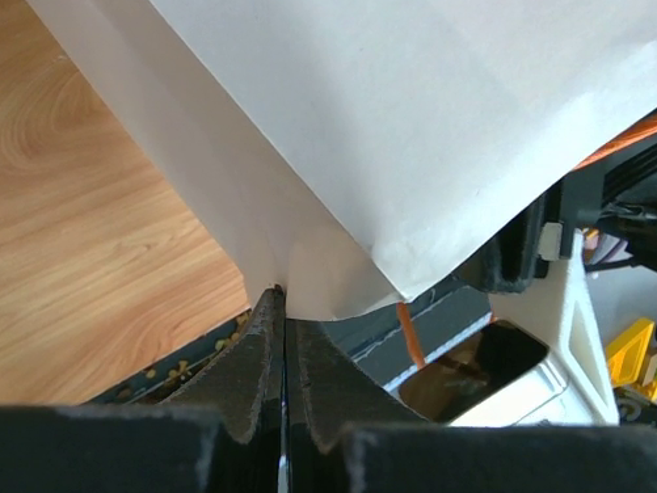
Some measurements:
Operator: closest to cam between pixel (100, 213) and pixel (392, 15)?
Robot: pixel (392, 15)
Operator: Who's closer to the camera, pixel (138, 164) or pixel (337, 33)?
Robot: pixel (337, 33)
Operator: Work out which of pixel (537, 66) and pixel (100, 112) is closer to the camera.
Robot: pixel (537, 66)
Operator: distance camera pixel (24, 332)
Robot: 31.5 cm
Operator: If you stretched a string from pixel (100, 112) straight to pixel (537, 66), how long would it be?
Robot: 24.2 cm
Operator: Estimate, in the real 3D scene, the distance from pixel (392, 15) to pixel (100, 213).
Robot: 24.8 cm
